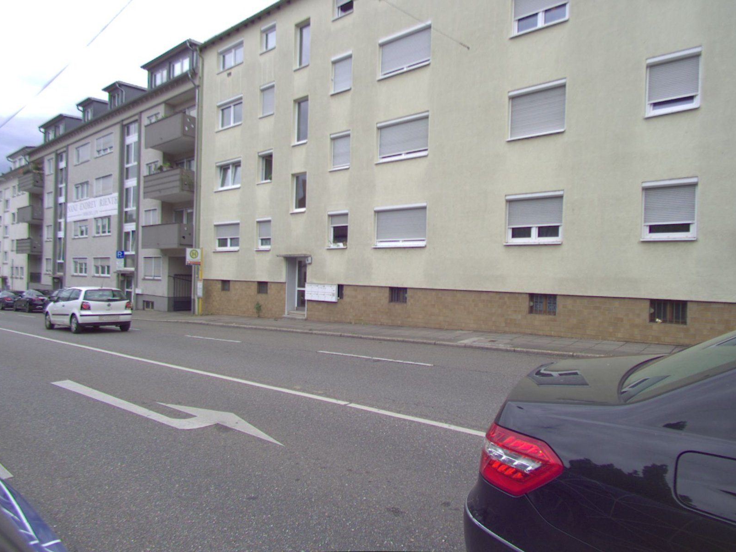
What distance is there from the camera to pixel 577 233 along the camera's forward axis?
38.7 feet

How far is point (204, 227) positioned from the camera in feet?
77.2

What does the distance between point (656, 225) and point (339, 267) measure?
10326mm

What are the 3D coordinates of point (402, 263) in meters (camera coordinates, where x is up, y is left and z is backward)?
(0.40, -1.18, -15.40)

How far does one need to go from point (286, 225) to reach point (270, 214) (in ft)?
4.09

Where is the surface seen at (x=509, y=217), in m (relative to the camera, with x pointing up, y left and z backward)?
(1.64, -4.08, -13.12)

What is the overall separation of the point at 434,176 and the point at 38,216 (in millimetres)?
39811

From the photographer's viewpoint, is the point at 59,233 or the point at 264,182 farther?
the point at 59,233

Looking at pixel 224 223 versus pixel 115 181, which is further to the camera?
pixel 115 181

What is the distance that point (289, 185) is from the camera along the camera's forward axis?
1922 cm

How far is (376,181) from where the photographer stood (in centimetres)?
1622

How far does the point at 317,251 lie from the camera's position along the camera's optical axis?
18.1 m

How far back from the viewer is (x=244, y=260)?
21.2m

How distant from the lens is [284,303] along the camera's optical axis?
63.7 ft

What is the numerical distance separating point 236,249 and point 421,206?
34.9ft

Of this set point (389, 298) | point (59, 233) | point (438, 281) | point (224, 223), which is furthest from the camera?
point (59, 233)

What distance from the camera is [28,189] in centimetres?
4049

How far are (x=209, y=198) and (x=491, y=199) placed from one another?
602 inches

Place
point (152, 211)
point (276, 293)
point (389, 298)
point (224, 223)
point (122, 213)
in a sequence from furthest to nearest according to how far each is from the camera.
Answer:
point (122, 213) > point (152, 211) > point (224, 223) > point (276, 293) > point (389, 298)

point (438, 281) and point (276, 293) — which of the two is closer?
point (438, 281)

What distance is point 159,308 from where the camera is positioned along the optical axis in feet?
87.3

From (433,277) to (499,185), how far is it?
3434mm

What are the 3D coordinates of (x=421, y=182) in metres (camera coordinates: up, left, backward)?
(2.96, -1.75, -14.95)
